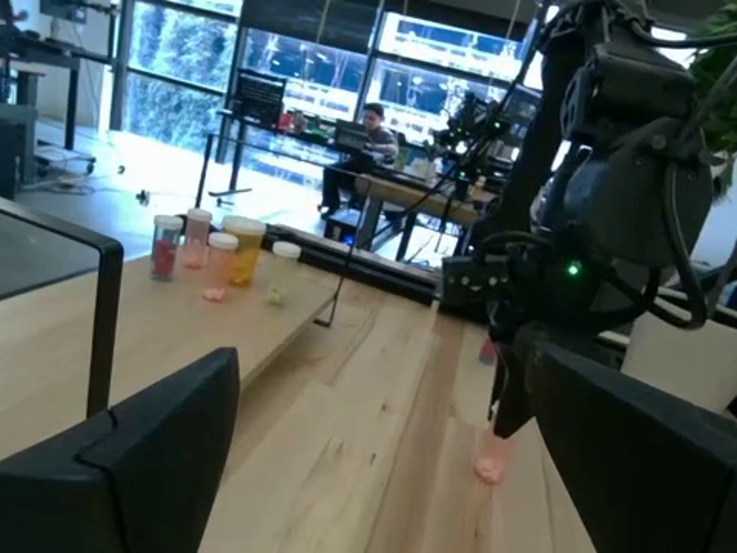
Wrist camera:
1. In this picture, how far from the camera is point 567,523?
377 millimetres.
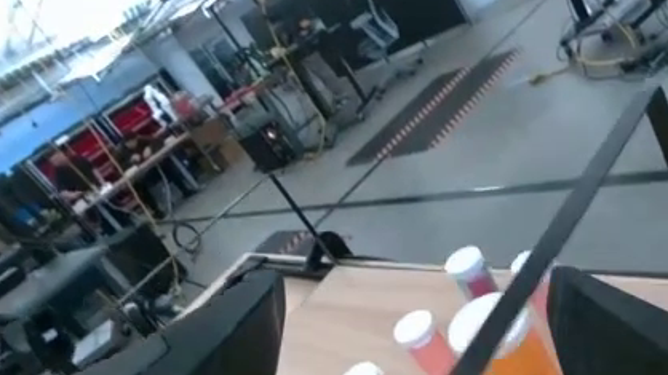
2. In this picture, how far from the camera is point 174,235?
2631 millimetres.
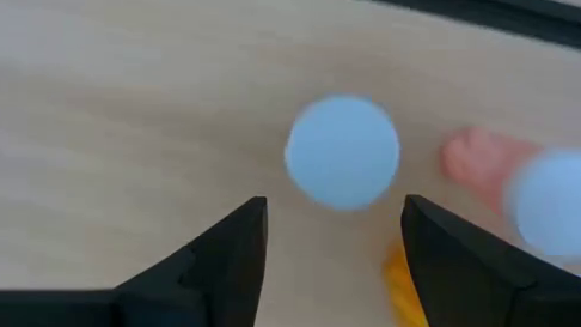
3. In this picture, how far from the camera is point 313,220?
172 millimetres.
